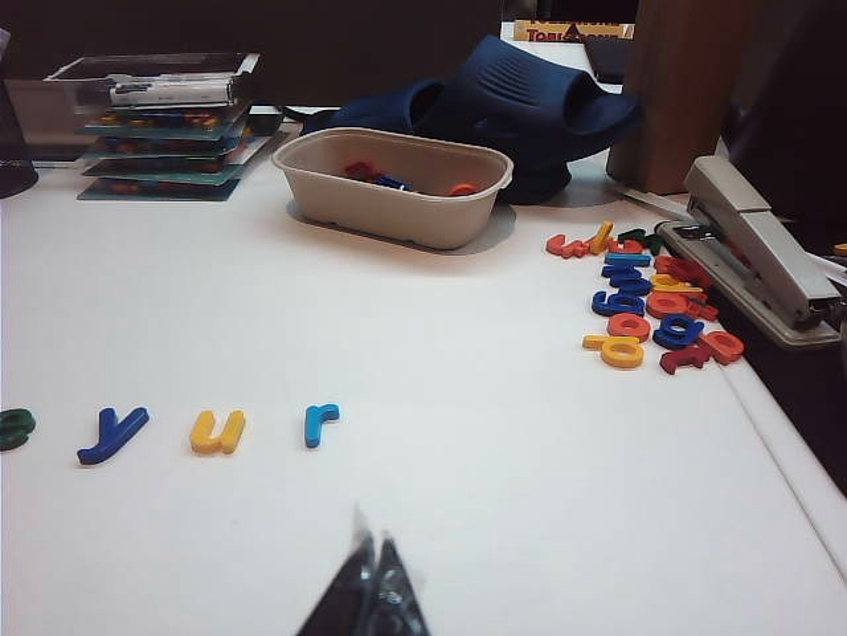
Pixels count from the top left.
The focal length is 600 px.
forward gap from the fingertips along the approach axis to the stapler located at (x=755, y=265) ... 28.3cm
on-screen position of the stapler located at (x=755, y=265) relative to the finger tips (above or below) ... Above
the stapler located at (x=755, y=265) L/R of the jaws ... Right
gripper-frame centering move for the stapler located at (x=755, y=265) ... 20.7cm right, then 9.0cm down
